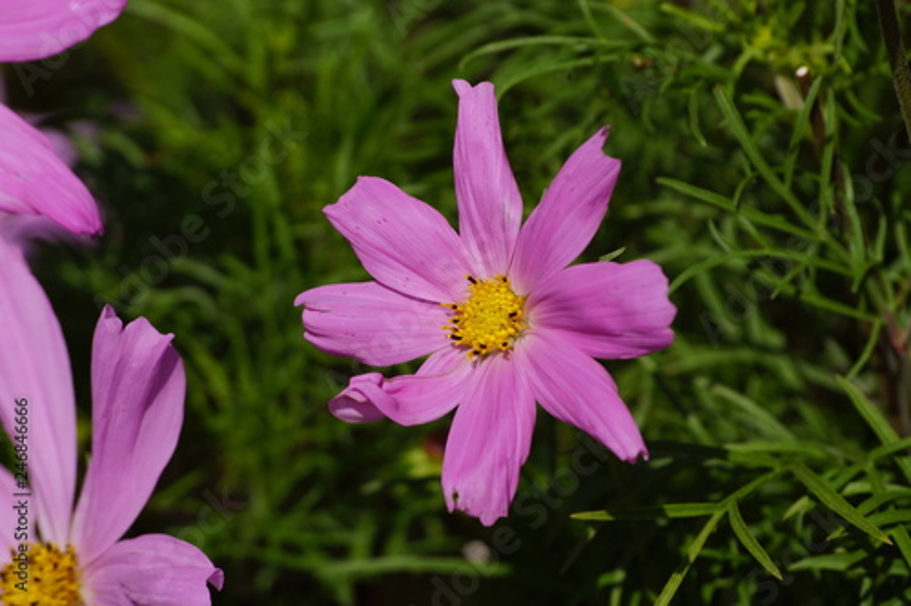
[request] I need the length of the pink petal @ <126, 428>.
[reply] about 4.0 cm
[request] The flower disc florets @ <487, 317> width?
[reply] about 1.3 cm
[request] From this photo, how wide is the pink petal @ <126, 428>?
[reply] about 1.4 cm
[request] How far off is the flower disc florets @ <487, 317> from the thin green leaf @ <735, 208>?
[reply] about 4.6 cm
